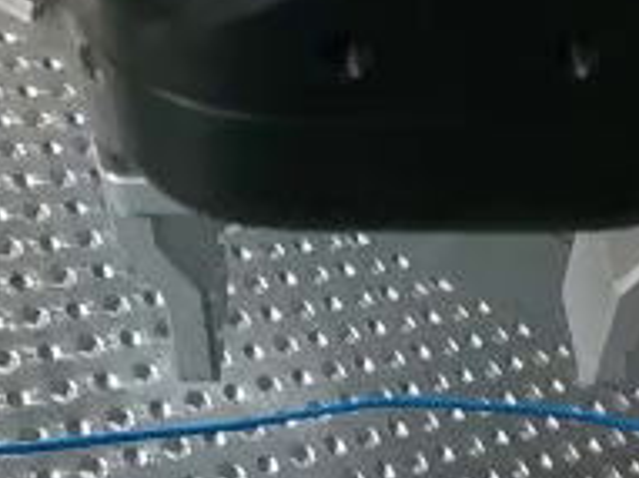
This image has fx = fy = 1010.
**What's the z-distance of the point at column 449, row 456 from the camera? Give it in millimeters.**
370

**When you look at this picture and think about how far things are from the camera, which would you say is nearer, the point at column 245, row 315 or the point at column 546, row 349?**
point at column 245, row 315

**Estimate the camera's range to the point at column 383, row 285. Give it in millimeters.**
407

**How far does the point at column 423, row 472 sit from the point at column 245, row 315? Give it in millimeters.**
86

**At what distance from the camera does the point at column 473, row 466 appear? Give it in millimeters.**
370

